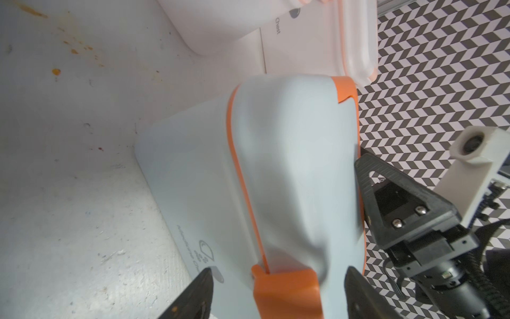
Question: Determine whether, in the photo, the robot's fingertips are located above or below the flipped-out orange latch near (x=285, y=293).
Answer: above

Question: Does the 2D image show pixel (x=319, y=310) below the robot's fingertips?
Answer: yes

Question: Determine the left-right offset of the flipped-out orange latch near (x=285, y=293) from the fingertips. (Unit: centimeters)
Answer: 0.8 cm right

